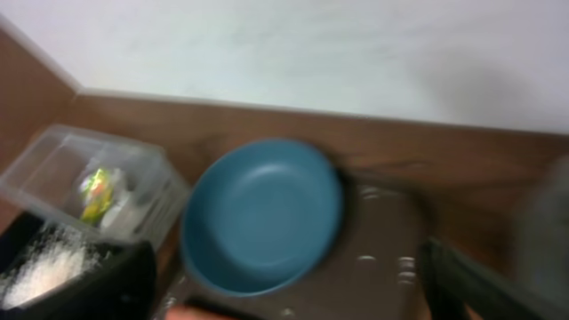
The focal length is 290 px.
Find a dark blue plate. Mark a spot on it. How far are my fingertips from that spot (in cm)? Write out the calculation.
Where the fingertips would meet: at (281, 264), depth ≈ 9.5 cm
Dark blue plate: at (261, 218), depth ≈ 38.9 cm
Ahead = object depth − fingertip depth = 38.9 − 9.5 = 29.4 cm
Right of the fingertips ≈ -2.7 cm
Down from the fingertips ≈ 4.5 cm
Total distance = √(ahead² + right² + down²) = √(29.4² + (-2.7)² + 4.5²) = 29.9 cm
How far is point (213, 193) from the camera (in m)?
0.403
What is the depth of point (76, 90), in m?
0.790
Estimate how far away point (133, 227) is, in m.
0.365
